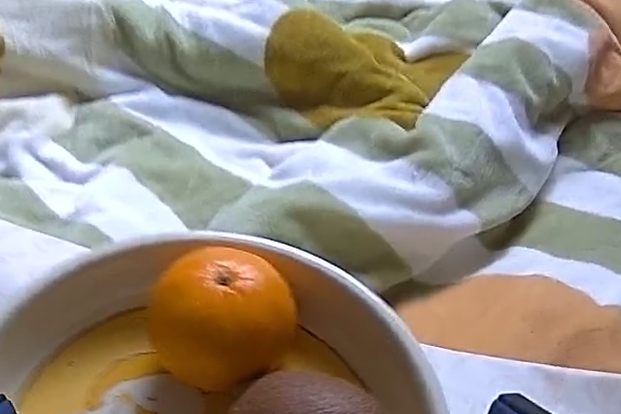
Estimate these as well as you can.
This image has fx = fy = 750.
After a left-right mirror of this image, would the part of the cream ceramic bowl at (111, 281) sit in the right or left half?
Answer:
right
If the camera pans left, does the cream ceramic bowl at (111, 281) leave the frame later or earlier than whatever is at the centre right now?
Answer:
later
